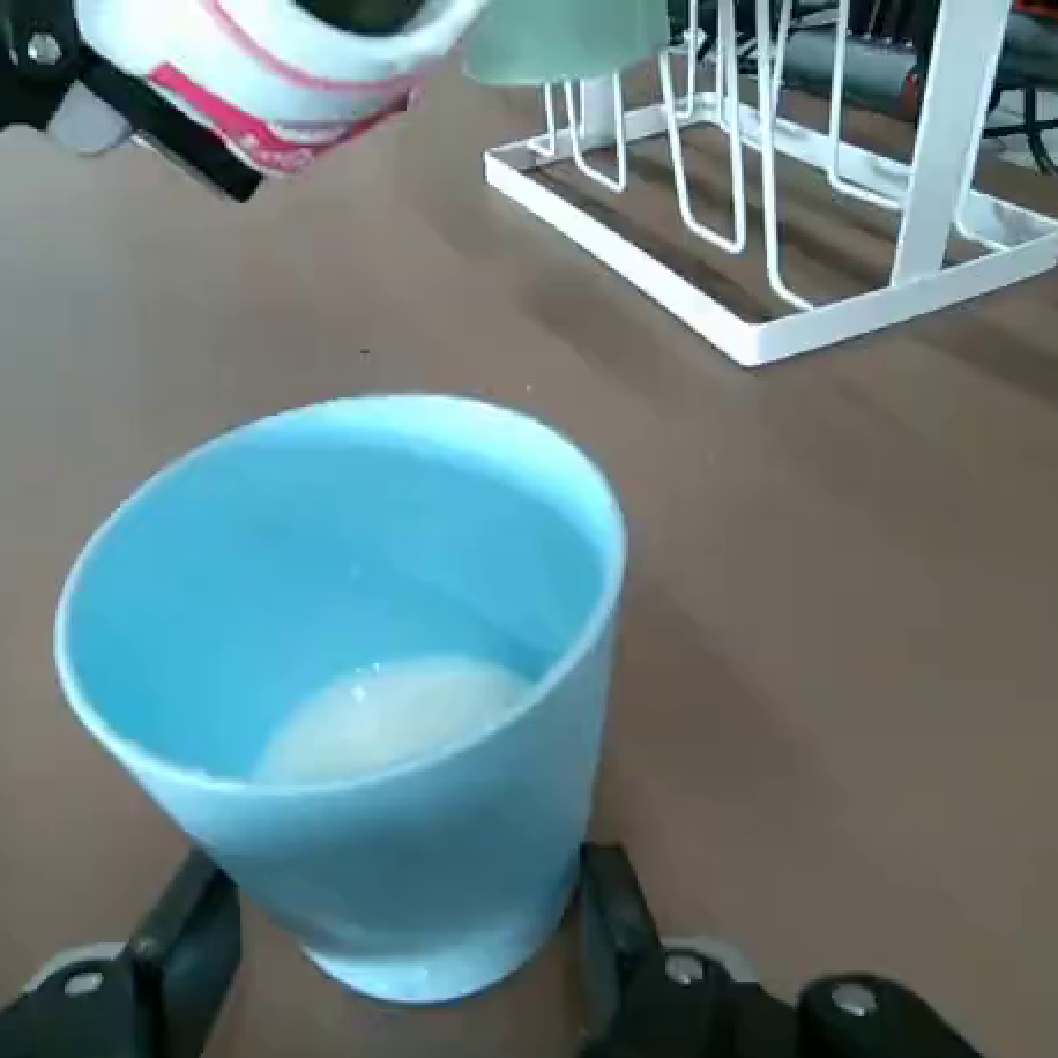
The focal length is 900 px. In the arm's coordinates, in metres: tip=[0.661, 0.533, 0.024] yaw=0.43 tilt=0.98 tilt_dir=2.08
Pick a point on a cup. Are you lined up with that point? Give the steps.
Cup: at (345, 691)
Spot straight below the gripper: (432, 922)
Offset right in the image ≈ -0.013 m
Offset up in the image ≈ 0.032 m
Image right, in the arm's axes = (cos(yaw), sin(yaw)) = (cos(0.43), sin(0.43)) = (0.909, 0.417)
Image up, in the arm's axes = (-sin(yaw), cos(yaw)) = (-0.417, 0.909)
Move = offset right × image right + offset up × image up = -0.013 × (0.909, 0.417) + 0.032 × (-0.417, 0.909) = (-0.025, 0.024) m
Target = tip + move = (0.661, 0.533) + (-0.025, 0.024) = (0.636, 0.557) m
Length of the move = √((-0.025)² + 0.024²) = 0.035 m
Lined up (within 0.02 m)? 0.035 ≥ 0.02, so no
